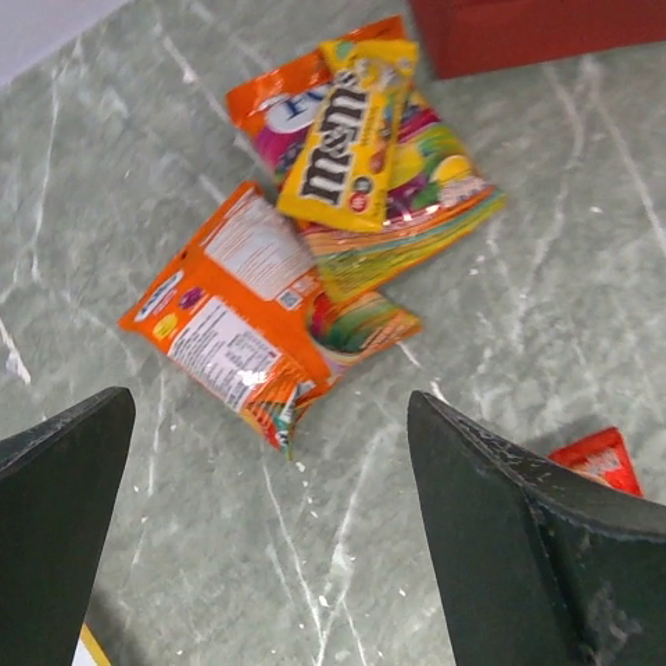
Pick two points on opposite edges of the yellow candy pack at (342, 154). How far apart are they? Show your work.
True size ~ 12.1 cm
Edge pixels: (329, 225), (364, 41)
Apparent size = sqrt((364 - 329)**2 + (225 - 41)**2) = 187 px
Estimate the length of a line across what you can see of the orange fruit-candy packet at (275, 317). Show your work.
True size ~ 10.1 cm
Edge pixels: (212, 393), (314, 271)
Apparent size = sqrt((314 - 212)**2 + (393 - 271)**2) = 159 px
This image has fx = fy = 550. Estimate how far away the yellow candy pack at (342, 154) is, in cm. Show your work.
Distance from the camera = focal length * true size / apparent size = 550 * 12.1 / 187 = 35.6 cm
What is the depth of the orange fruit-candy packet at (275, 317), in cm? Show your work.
Distance from the camera = focal length * true size / apparent size = 550 * 10.1 / 159 = 34.9 cm
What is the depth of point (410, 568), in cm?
33.3
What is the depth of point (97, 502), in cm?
12.2
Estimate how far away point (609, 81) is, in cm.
38.1
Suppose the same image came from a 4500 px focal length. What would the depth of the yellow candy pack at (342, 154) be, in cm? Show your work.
Distance from the camera = focal length * true size / apparent size = 4500 * 12.1 / 187 = 291.2 cm
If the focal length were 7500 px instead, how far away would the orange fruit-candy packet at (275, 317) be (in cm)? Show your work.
Distance from the camera = focal length * true size / apparent size = 7500 * 10.1 / 159 = 476.4 cm
